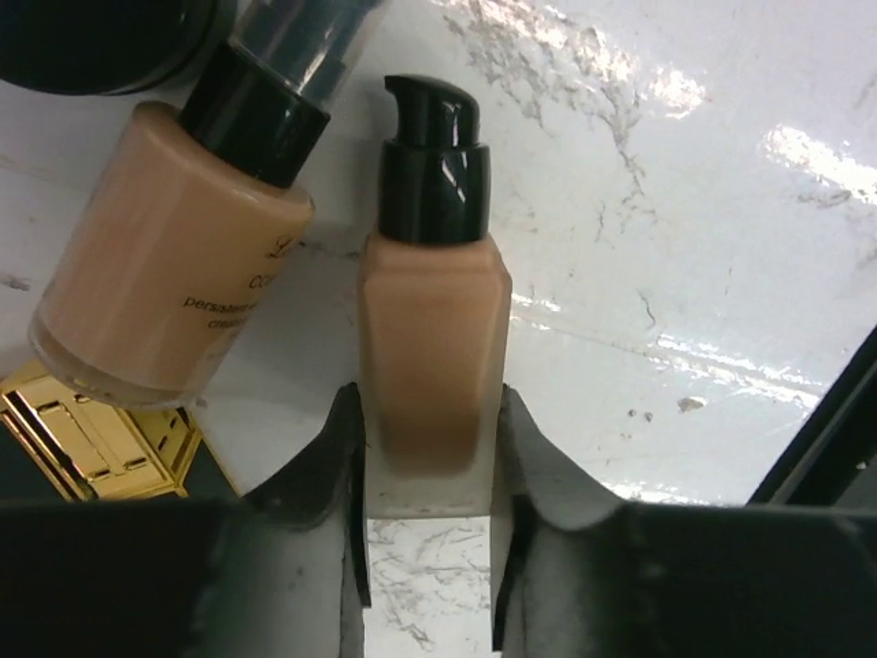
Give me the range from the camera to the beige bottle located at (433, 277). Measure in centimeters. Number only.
10.7
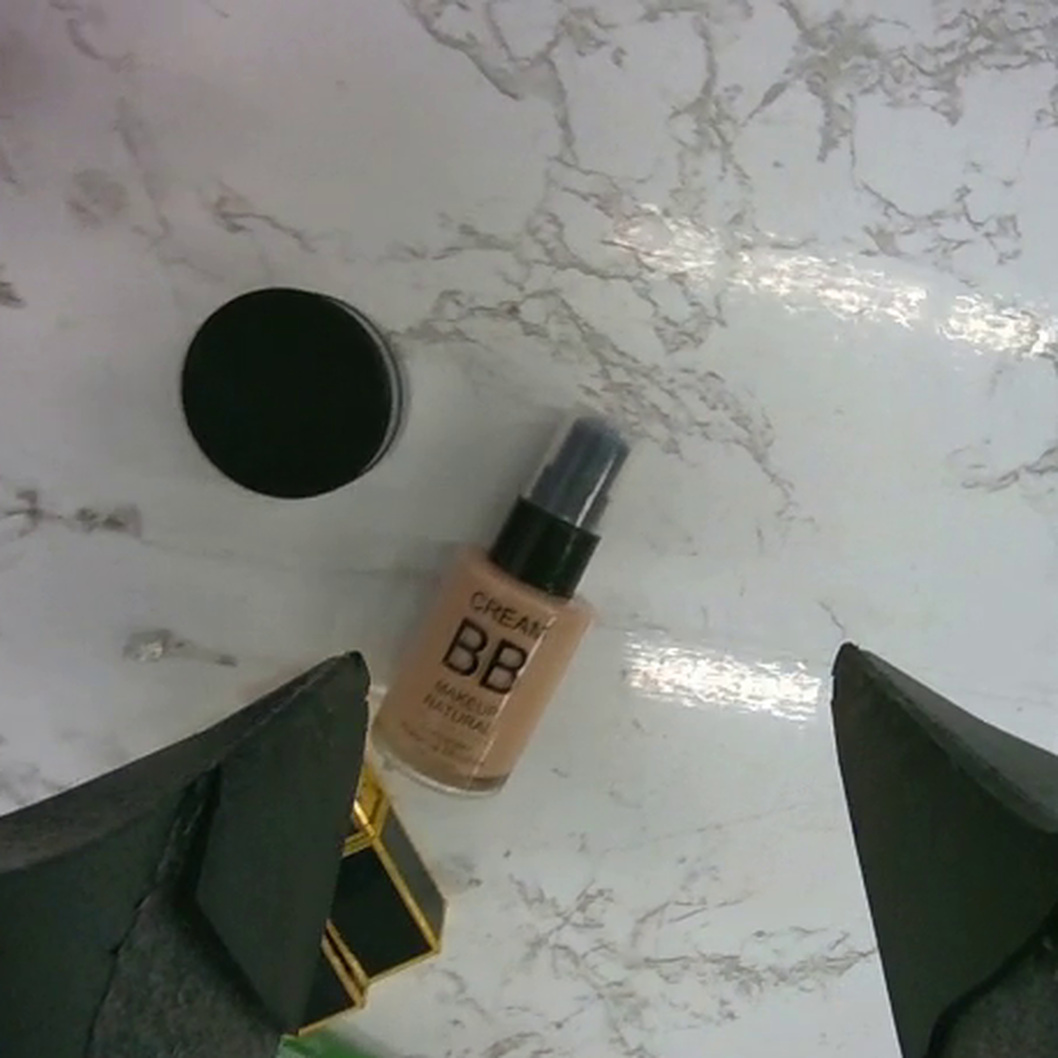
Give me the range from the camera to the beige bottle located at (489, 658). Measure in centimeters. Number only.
21.1
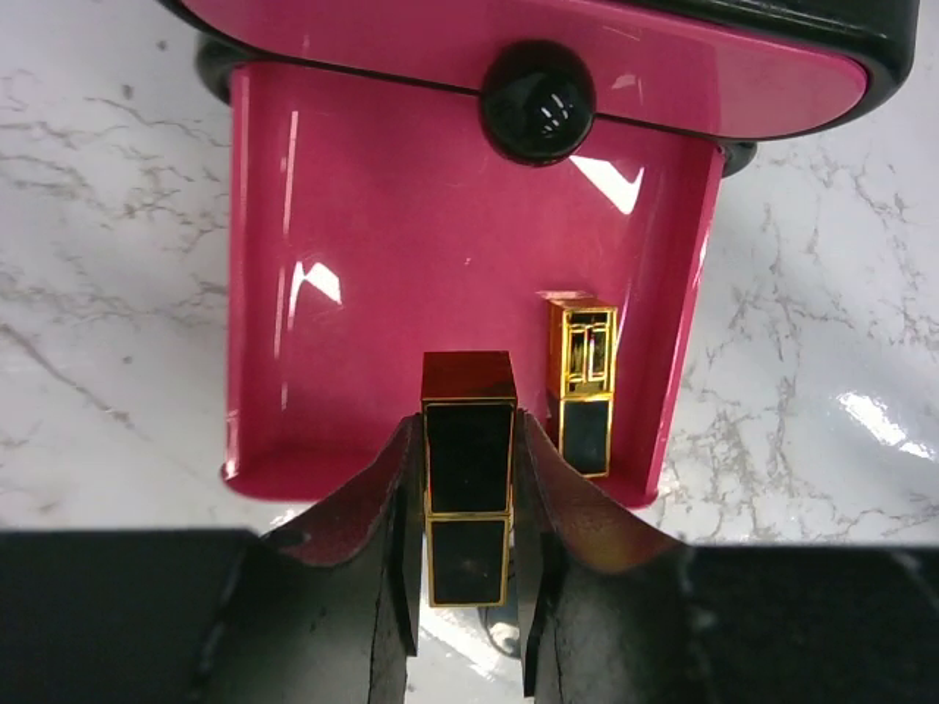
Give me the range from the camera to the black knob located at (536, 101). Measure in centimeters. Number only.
14.1
